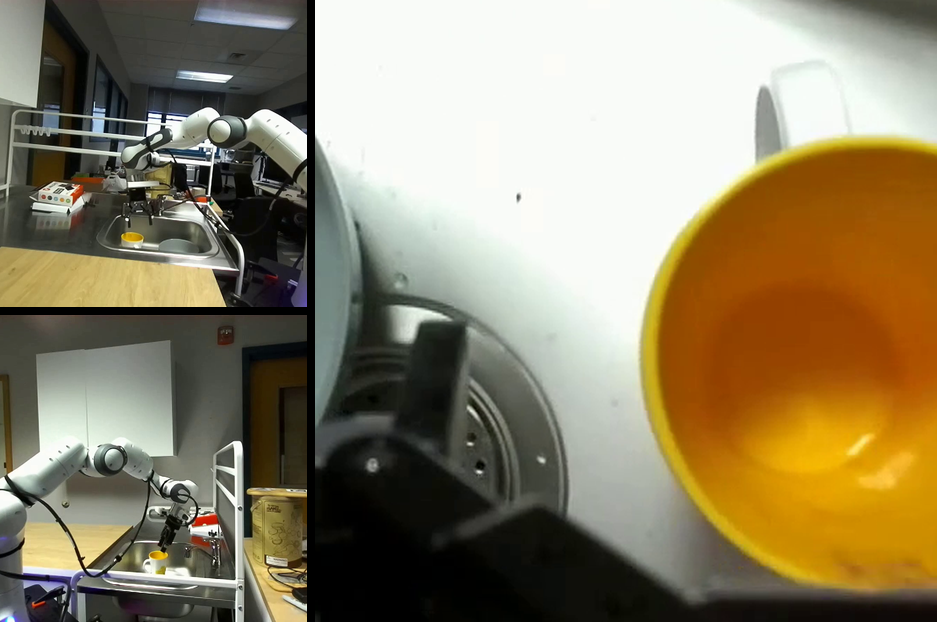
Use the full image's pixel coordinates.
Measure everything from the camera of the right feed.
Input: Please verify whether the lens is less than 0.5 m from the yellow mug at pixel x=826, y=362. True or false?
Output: True.
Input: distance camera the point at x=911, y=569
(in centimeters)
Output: Approximately 23.3 cm.
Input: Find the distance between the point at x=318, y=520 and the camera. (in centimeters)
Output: Approximately 11.1 cm.
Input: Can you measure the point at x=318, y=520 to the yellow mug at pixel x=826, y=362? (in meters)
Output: Approximately 0.233 m.
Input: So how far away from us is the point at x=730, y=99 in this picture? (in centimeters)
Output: Approximately 33.5 cm.
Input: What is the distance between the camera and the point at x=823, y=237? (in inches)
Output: Approximately 10.7 in.
